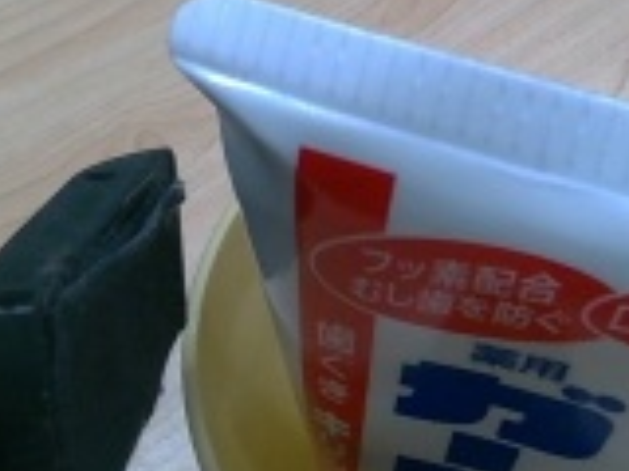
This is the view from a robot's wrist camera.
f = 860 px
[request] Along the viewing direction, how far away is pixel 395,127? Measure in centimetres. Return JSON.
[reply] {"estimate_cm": 5.9}
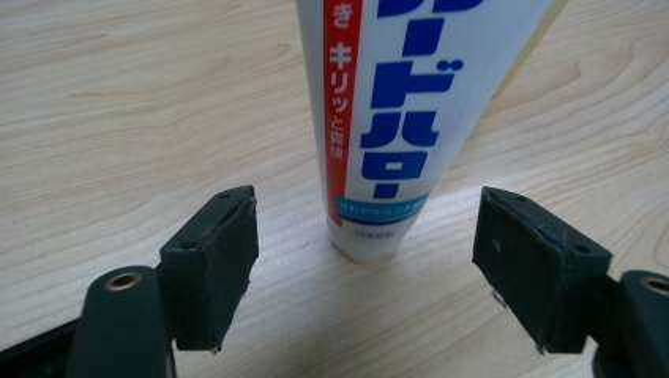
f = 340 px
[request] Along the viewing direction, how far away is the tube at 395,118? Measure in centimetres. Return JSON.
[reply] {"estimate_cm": 8.4}
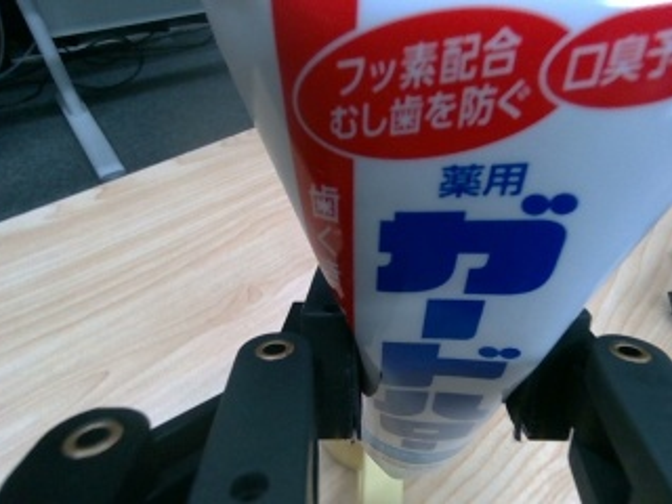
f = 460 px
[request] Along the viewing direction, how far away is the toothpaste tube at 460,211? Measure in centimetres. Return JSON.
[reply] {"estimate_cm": 5.0}
